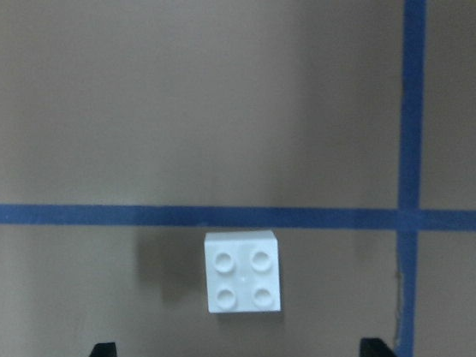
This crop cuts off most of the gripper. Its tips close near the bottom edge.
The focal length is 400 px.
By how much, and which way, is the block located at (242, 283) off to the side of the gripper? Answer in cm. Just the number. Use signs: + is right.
0.5
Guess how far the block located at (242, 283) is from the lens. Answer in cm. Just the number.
17.8
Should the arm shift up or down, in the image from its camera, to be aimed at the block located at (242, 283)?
up
